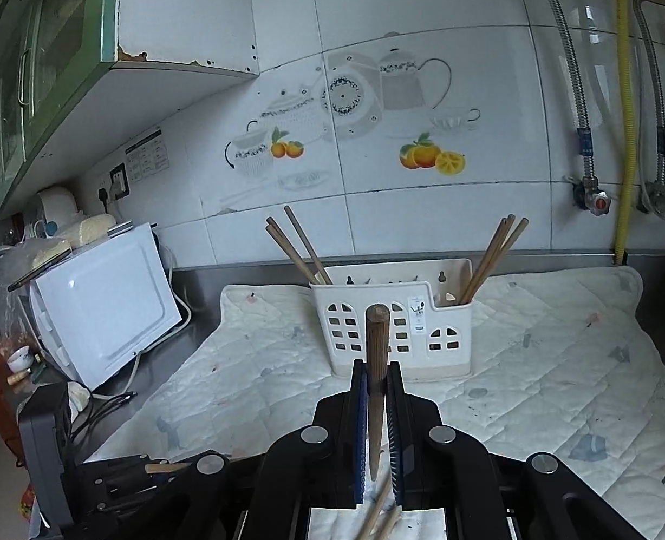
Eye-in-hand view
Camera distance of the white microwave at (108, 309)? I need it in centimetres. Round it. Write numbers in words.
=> fifty-five centimetres
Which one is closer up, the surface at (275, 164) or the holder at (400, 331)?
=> the holder at (400, 331)
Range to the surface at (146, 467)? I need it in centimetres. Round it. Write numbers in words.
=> twenty-one centimetres
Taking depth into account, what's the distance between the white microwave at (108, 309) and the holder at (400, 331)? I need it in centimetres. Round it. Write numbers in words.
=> fifty-six centimetres
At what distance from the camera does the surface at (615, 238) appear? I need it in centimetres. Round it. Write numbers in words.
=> thirty-eight centimetres
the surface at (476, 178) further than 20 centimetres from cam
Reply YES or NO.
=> YES
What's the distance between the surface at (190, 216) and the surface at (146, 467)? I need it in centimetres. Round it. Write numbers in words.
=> fifty-nine centimetres
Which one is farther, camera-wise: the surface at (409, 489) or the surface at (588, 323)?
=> the surface at (588, 323)
